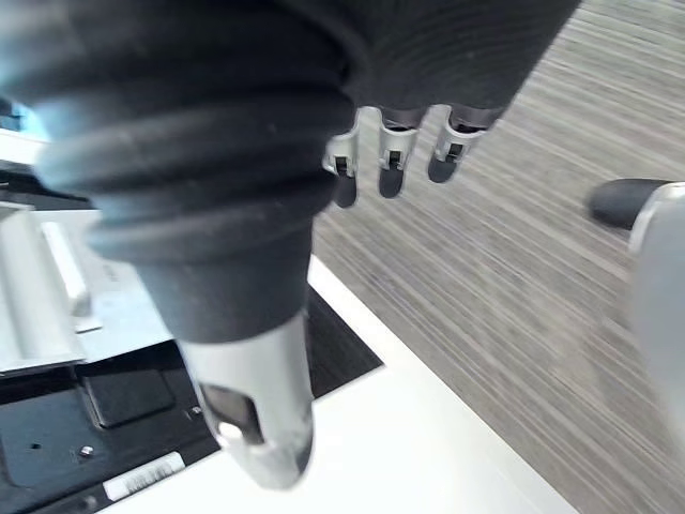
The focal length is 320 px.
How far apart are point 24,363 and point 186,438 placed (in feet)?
0.54

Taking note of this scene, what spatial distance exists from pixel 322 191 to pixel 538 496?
2.147 ft

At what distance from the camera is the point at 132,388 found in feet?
1.05

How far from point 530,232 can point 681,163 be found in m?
0.20

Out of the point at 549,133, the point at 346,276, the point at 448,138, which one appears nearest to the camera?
the point at 448,138

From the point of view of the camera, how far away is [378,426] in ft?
1.50

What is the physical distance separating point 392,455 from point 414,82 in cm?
45.3

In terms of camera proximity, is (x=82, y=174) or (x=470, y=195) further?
(x=470, y=195)

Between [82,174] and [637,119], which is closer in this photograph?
[82,174]

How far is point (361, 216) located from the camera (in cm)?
73.8

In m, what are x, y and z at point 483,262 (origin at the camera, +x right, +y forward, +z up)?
(0.267, 0.580, 0.014)

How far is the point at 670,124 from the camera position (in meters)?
0.42

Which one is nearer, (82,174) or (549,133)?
(82,174)

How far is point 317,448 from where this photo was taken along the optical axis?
1.235 feet

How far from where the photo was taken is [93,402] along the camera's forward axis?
298 mm

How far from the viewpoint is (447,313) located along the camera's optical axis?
62.4cm

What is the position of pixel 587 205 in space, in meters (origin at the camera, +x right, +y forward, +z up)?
(0.380, 0.486, 0.099)

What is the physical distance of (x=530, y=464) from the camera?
1.788 ft

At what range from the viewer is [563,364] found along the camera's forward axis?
20.29 inches

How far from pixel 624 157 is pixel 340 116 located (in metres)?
0.59

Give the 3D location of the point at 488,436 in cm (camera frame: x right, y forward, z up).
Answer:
(26.9, 56.6, -29.0)

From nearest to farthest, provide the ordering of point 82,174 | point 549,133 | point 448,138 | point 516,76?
point 82,174 → point 516,76 → point 448,138 → point 549,133

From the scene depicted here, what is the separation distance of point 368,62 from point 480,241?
1.898 ft
